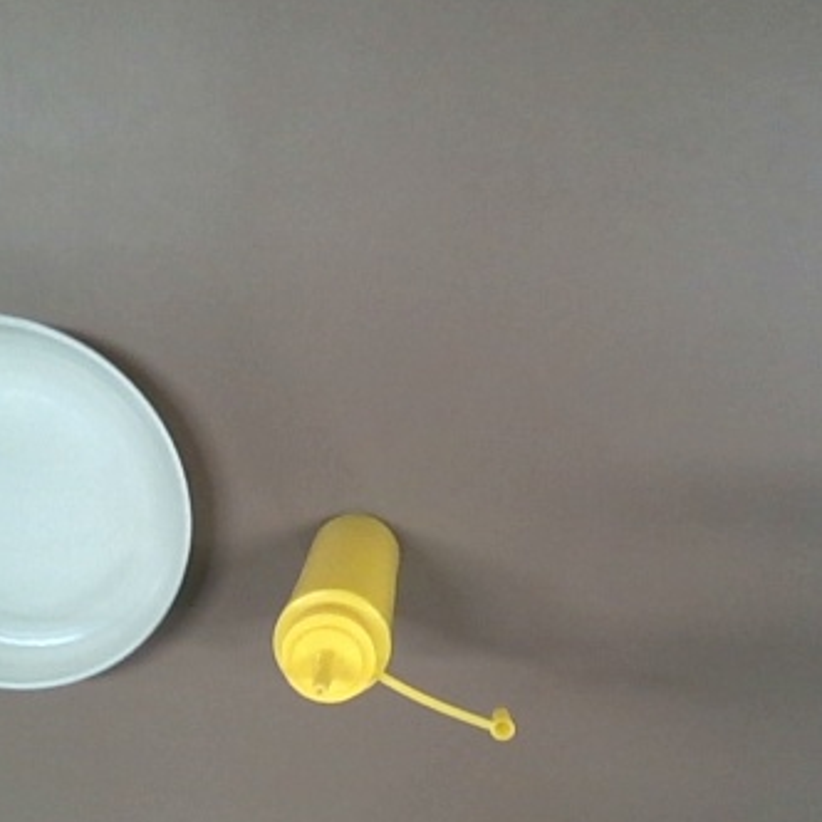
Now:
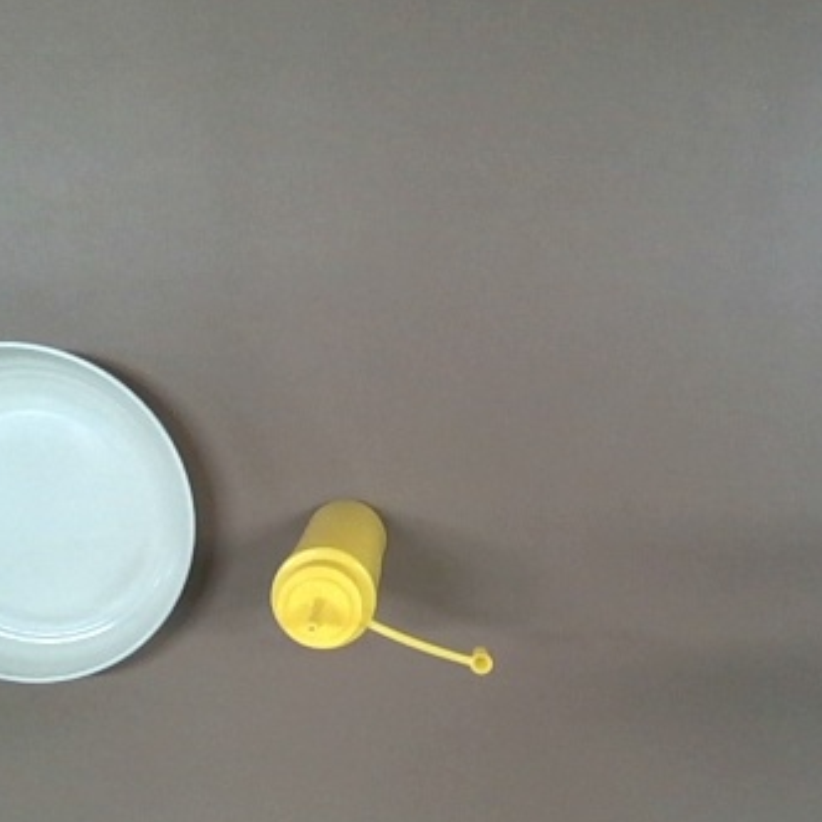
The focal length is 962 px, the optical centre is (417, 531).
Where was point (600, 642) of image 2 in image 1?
[622, 682]
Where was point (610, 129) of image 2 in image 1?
[686, 123]
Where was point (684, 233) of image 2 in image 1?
[757, 247]
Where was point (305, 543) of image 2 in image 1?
[313, 575]
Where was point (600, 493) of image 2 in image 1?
[637, 525]
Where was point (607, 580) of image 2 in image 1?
[636, 618]
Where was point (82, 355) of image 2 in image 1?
[76, 334]
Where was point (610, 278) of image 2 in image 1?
[670, 291]
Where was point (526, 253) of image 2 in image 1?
[579, 256]
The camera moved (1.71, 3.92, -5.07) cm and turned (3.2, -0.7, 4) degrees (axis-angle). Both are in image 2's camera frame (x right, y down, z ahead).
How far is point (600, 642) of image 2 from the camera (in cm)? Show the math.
Match in image 1: (622, 682)
Lens distortion: small
With the camera's turn undone = (622, 682) rotated by (-3.2, 0.7, -4) degrees = (648, 723)
Shift in y = 723 - 642 = 81 px
Pixels from centre = 723 - 531 = 192 px
Depth = (focal length * move down - pixels from centre * move ahead) / shift = (962 * 3.92 - 192 * (-5.07)) / 81 = (3771.04 - (-973.44)) / 81 = 4744.48 / 81 = 58.6 cm
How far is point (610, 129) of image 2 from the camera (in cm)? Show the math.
Match in image 1: (686, 123)
Lens distortion: small
With the camera's turn undone = (686, 123) rotated by (-3.2, 0.7, -4) degrees = (666, 166)
Shift in x = 666 - 610 = 56 px
Pixels from centre = 666 - 417 = 249 px
Depth = (focal length * move right - pixels from centre * move ahead) / shift = (962 * 1.71 - 249 * (-5.07)) / 56 = (1645.02 - (-1262.43)) / 56 = 2907.45 / 56 = 51.9 cm
